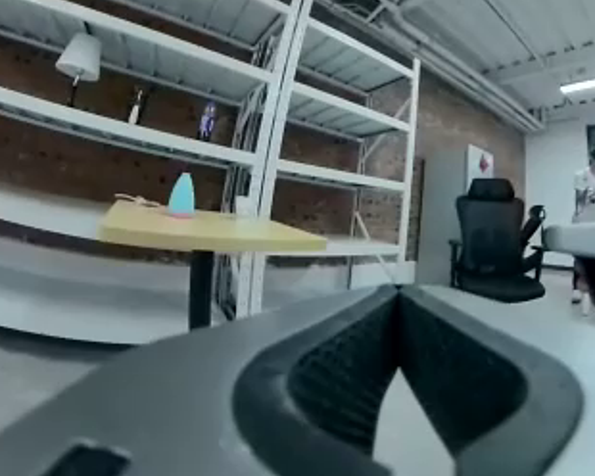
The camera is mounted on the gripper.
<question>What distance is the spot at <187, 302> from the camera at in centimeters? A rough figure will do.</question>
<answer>180</answer>
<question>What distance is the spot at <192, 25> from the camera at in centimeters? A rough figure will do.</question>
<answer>161</answer>
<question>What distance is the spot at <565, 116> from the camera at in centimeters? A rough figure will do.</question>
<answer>308</answer>
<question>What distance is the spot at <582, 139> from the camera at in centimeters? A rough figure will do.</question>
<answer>295</answer>
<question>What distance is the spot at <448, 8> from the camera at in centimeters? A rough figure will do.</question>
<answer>187</answer>
